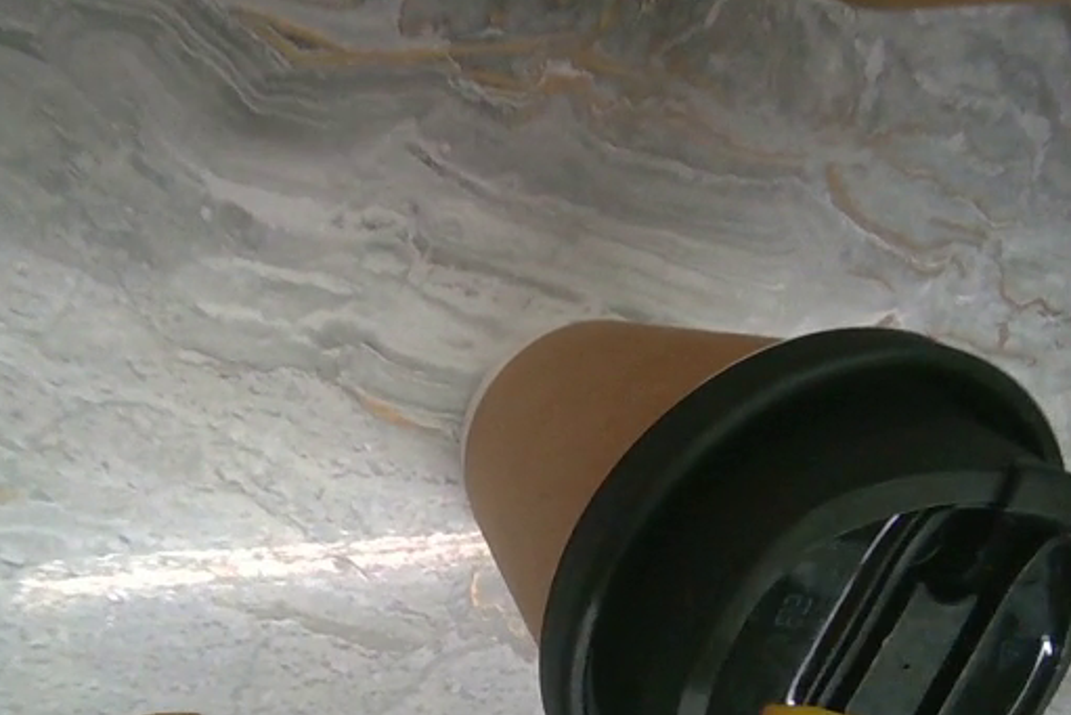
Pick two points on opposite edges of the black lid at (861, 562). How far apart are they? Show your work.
Real size ~ 7.7 cm
Edges: (545, 707), (1064, 470)
Apparent size = sqrt((1064 - 545)**2 + (707 - 470)**2) = 571 px
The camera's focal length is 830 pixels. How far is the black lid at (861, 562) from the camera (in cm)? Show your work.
Distance from the camera = focal length * real size / apparent size = 830 * 7.7 / 571 = 11.2 cm
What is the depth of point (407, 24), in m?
0.170
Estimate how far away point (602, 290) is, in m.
0.202
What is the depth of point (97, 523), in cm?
18.3
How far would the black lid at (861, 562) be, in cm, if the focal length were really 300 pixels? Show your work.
Distance from the camera = focal length * real size / apparent size = 300 * 7.7 / 571 = 4.0 cm
